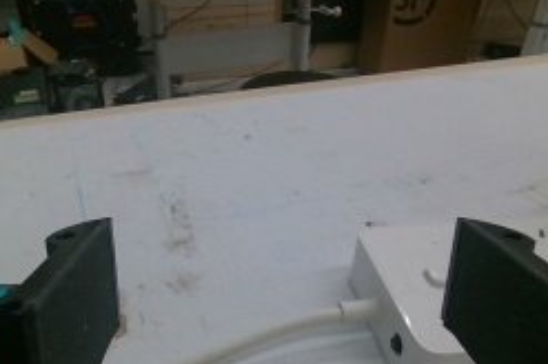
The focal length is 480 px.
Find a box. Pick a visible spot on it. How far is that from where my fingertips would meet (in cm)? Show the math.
Where the fingertips would meet: pixel (281, 276), depth ≈ 11.4 cm
Box: pixel (420, 14), depth ≈ 244.2 cm
Ahead = object depth - fingertip depth = 244.2 - 11.4 = 232.8 cm
Right of the fingertips ≈ 90.9 cm
Down from the fingertips ≈ -118.0 cm
Distance = sqrt(ahead^2 + right^2 + down^2) = sqrt(232.8^2 + 90.9^2 + (-118.0)^2) = 276.4 cm
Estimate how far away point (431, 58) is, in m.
2.596
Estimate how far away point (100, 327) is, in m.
0.094
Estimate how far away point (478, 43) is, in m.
2.687
